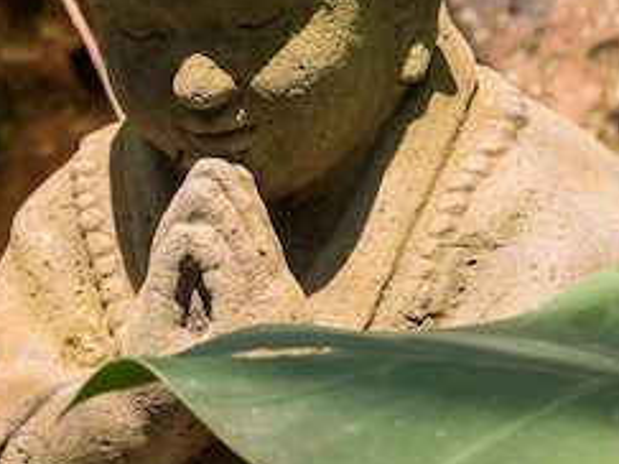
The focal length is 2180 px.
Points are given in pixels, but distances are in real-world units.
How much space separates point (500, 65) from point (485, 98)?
0.66m

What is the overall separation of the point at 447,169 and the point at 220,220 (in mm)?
239

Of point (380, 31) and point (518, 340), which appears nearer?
point (518, 340)

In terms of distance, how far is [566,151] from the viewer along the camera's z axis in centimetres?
181

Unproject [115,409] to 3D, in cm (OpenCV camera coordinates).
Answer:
(-15, 14, 167)

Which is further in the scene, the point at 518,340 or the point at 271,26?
the point at 271,26

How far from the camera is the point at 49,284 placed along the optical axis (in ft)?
6.07

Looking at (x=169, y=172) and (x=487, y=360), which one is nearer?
(x=487, y=360)

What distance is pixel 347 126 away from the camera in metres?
1.72

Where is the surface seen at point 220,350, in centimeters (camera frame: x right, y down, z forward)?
(-3, 4, 77)

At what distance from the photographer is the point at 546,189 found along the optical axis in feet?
5.76

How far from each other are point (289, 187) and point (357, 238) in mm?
69

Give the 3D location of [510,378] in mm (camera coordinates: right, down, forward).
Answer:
(70, 51, 771)

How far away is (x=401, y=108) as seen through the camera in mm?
1799

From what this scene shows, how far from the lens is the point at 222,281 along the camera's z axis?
1.61 metres

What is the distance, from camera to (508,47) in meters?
2.47

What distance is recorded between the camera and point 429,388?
769 mm

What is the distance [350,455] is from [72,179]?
1.17 metres

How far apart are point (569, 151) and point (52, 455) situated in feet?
1.61

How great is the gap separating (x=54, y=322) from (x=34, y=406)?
0.12 meters

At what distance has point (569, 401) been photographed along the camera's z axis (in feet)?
2.50
